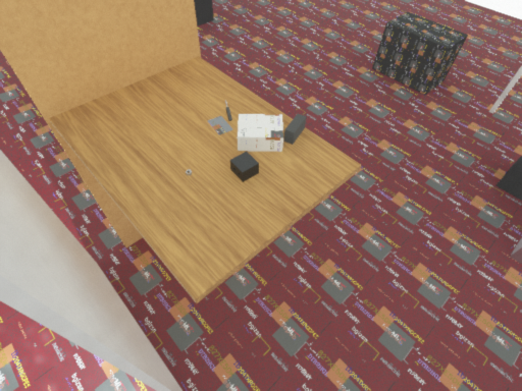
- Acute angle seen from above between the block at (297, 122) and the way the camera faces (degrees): 28
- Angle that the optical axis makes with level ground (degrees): 52
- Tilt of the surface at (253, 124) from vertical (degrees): 90
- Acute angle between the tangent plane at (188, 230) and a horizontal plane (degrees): 0
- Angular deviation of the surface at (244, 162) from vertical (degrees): 90
